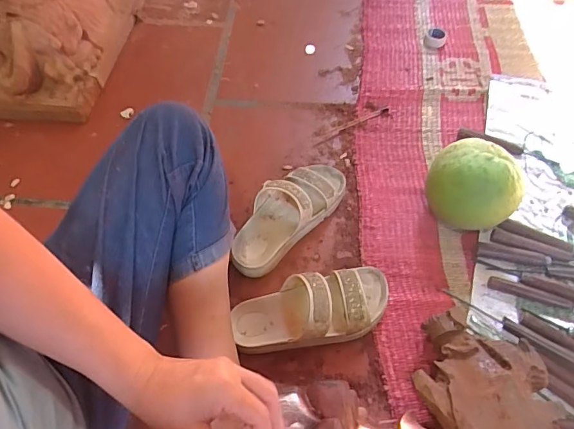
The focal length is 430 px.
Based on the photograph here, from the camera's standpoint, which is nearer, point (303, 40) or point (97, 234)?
point (97, 234)

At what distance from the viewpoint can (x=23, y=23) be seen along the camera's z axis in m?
0.76

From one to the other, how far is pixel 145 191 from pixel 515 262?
53.0cm

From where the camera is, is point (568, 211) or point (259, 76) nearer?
point (568, 211)

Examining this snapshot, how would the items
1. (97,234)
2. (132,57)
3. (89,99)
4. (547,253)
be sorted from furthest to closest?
(132,57), (89,99), (547,253), (97,234)

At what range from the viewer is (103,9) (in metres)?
0.90

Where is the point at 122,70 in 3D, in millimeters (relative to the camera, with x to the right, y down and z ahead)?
(-345, -303, 913)

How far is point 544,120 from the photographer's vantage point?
0.78 m

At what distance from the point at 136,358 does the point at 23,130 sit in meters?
0.68

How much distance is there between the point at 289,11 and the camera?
3.290ft

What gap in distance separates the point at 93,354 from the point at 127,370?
2.9cm

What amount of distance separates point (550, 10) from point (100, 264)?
1.06 m

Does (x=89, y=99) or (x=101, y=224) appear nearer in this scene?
(x=101, y=224)

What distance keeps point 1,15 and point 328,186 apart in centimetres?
65.2

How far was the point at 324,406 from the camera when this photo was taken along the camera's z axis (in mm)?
436

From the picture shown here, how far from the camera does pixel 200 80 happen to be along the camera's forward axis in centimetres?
90.7

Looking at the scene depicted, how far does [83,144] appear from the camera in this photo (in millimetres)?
837

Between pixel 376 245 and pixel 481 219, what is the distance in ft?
0.51

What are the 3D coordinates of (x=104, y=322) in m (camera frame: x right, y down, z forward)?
(-0.150, 0.089, 0.358)

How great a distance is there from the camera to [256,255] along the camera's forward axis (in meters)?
0.64

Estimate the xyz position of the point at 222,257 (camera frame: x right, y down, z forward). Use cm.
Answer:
(-7.6, 5.1, 51.3)

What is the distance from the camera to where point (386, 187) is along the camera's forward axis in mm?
732

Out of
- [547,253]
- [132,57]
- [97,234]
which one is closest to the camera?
[97,234]
